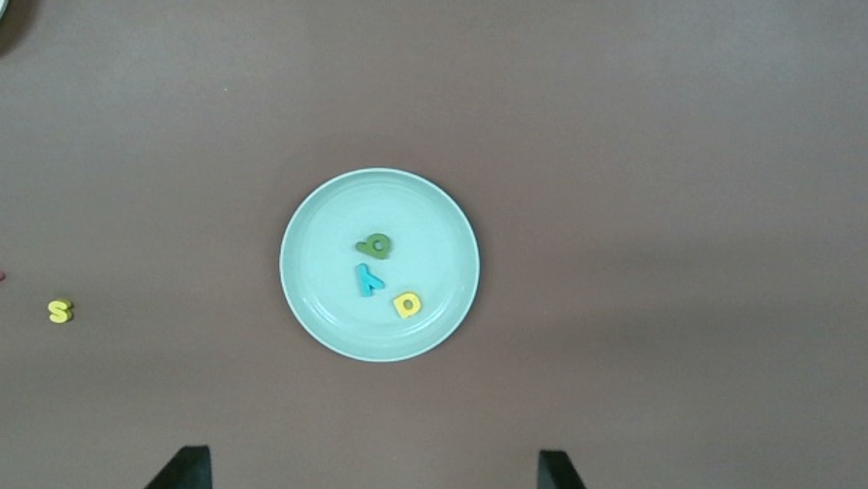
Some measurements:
Would you need to slide right to line up with the pale mint-green plate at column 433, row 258? Yes or no?
Yes.
Teleop check — nudging the hand 20 cm forward, would it still be short of the pale mint-green plate? Yes or no?
Yes.
Vertical misalignment, gripper frame, to the pale mint-green plate: how much and which way in centimetres?
1.4 cm up.
